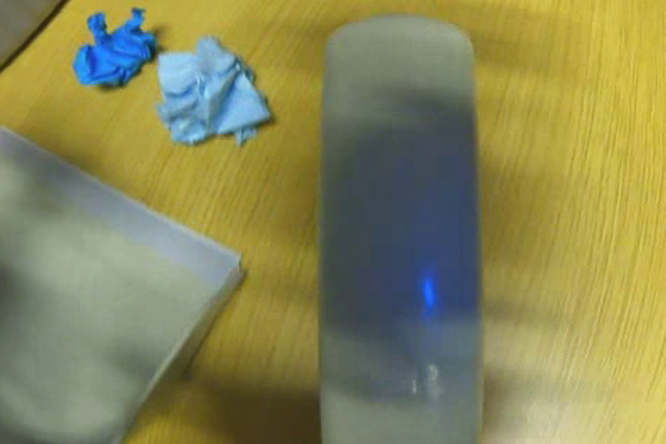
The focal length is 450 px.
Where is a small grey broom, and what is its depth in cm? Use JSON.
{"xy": [398, 259], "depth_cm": 8.6}
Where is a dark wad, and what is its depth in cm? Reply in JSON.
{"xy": [112, 52], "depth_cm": 17.0}
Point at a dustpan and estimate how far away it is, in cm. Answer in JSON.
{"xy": [37, 314], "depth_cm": 17.4}
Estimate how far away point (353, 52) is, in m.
0.089
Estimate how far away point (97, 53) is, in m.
0.167
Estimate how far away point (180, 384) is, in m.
0.172
